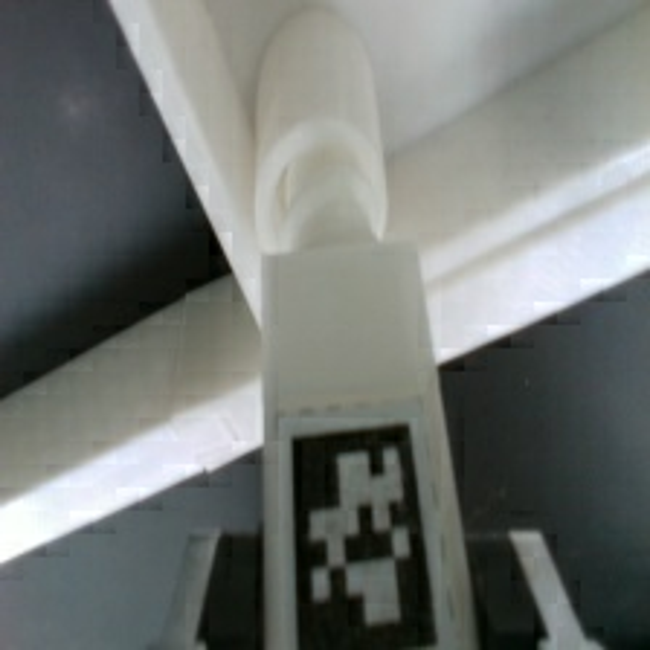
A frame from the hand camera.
| camera range to the point at x=146, y=103 | 13.1 cm. |
| nearer the camera, the point at x=123, y=599 or the point at x=483, y=459 | The point at x=483, y=459. |
| depth at the point at x=297, y=73 | 11.4 cm. |
| proximity winner the point at x=44, y=605 vs the point at x=7, y=253 | The point at x=7, y=253. |
